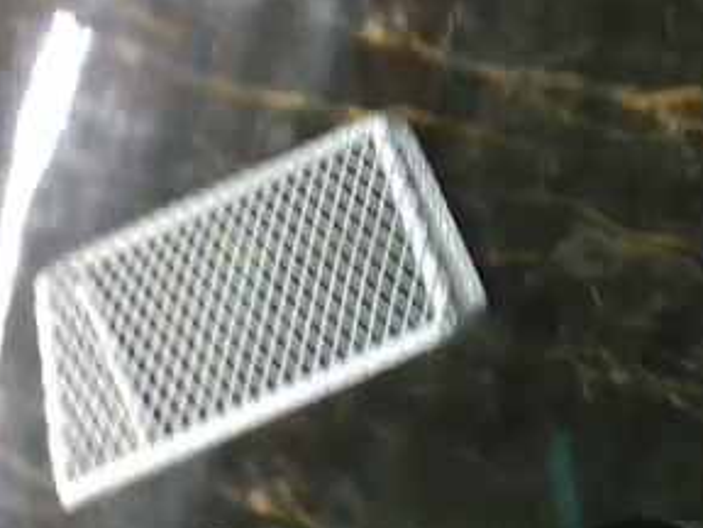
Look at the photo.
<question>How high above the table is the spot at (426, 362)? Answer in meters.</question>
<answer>0.00 m</answer>
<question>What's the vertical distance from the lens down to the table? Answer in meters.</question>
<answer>0.31 m</answer>
